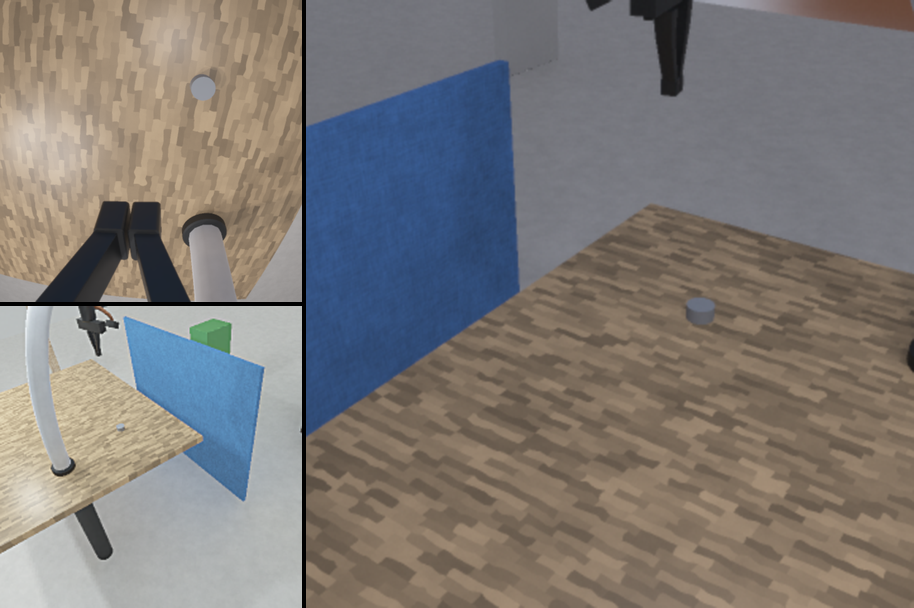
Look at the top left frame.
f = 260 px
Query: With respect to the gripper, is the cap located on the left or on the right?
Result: right
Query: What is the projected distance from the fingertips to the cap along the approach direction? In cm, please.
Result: 28.5
